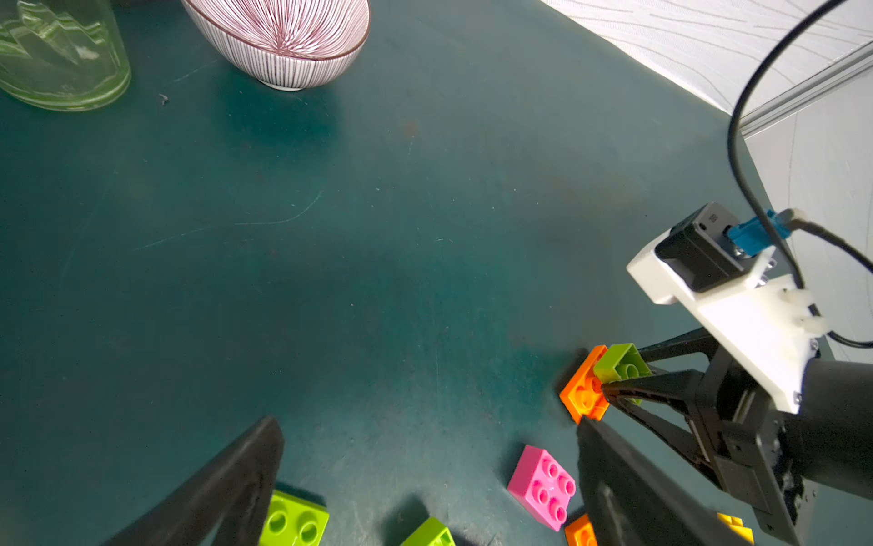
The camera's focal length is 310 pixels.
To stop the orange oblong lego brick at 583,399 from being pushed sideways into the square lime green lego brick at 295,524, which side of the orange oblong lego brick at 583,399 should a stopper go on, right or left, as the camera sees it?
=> Left.
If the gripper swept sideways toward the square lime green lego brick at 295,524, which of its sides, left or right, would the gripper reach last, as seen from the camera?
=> Left.
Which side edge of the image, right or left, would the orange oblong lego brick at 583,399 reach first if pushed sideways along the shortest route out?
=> Right.
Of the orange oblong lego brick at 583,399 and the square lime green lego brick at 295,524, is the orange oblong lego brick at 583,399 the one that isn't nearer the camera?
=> Yes.
